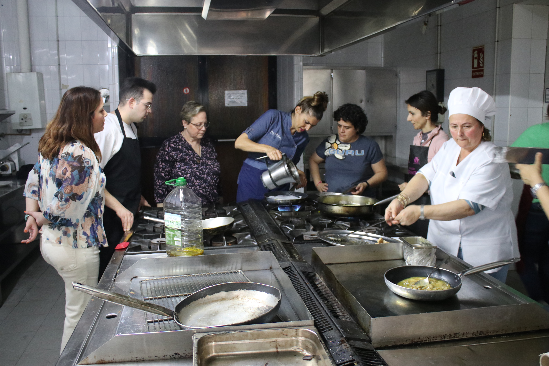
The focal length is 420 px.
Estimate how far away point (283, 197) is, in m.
2.719
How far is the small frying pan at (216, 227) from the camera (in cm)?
211.7
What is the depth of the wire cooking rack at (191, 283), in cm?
148.1
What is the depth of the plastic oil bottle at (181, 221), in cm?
177.1
